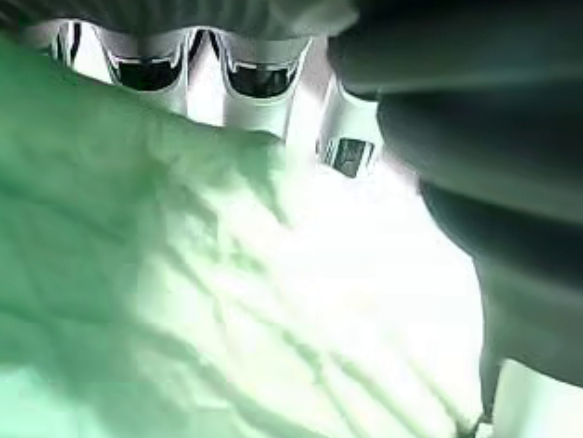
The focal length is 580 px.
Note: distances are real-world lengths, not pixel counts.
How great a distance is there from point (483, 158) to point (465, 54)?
10 mm

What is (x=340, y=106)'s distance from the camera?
0.136 metres

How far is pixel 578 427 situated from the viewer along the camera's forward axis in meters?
0.083

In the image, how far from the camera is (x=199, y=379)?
0.120 meters

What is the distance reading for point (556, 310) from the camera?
2.79 inches

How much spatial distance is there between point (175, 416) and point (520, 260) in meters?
0.078

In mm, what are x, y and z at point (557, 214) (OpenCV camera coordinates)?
(26, 0, 62)

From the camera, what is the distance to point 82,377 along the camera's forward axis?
0.115 metres

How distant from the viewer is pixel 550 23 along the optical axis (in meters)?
0.052

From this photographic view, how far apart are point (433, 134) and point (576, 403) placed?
43 mm

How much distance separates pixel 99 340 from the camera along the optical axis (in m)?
0.119

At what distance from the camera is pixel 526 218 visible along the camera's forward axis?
0.219 feet

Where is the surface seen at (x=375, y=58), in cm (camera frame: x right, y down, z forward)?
(0.8, -1.6, 6.8)

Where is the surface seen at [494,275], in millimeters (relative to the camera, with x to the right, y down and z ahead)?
(23, 7, 72)

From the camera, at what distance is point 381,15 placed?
0.212 ft

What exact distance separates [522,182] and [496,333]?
2.6 cm
